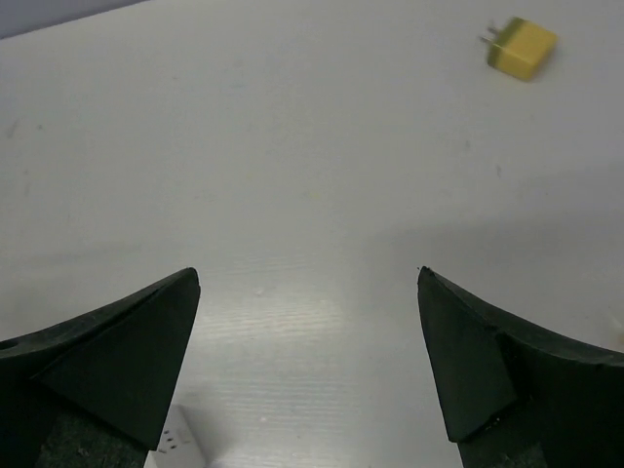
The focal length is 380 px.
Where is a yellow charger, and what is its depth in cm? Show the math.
Location: (521, 48)
Edges: (493, 36), (546, 59)
Size in pixels = √((546 − 493)² + (59 − 36)²) = 58 px
Real size ≈ 5.2 cm
Distance from the camera = focal length × real size ÷ size in pixels = 380 × 5.2 ÷ 58 = 34.1 cm
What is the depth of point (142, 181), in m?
0.432
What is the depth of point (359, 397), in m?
0.308
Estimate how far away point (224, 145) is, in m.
0.422
